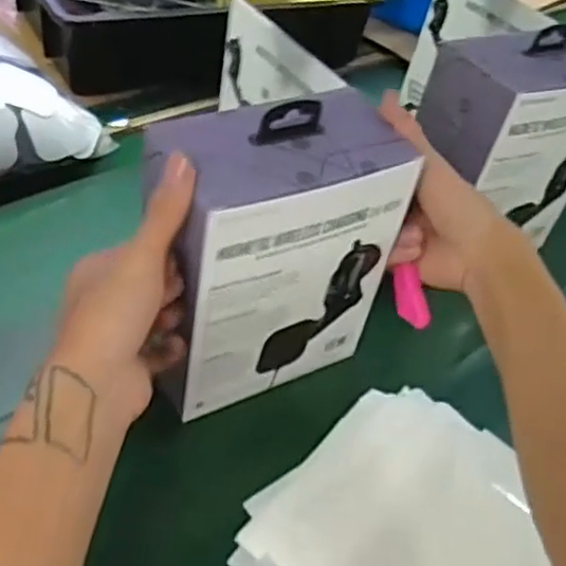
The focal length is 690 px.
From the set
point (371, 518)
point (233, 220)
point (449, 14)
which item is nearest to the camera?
point (233, 220)

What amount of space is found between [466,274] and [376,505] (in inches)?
6.35

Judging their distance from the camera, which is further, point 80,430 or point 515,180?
point 515,180

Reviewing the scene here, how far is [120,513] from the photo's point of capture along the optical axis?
426 millimetres

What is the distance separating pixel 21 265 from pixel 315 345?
296 mm

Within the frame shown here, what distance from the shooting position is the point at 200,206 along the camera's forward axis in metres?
0.369

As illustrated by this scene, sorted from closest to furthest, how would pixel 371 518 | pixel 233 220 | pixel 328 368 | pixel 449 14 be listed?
pixel 233 220 → pixel 371 518 → pixel 328 368 → pixel 449 14

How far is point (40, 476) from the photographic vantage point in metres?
0.298

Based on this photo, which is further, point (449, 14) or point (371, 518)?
point (449, 14)

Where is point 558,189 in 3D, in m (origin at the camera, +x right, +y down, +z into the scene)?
(0.250, -0.085, 0.640)

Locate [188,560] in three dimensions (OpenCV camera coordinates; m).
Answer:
(-0.056, 0.162, 0.415)

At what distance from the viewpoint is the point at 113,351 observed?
34.4 cm

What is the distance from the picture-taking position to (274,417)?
1.677 feet

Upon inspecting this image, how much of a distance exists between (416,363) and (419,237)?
0.112 m

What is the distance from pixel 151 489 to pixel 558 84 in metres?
0.420

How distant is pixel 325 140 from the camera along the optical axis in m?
0.415

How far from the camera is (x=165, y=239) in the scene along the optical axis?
0.365 m

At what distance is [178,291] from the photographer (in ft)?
1.340

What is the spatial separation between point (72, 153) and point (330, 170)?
0.334m

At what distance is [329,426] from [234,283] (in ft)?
0.496

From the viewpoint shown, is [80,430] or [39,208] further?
[39,208]

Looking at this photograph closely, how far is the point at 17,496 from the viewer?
0.290 m

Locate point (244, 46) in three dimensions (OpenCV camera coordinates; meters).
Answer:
(-0.031, -0.196, 0.563)
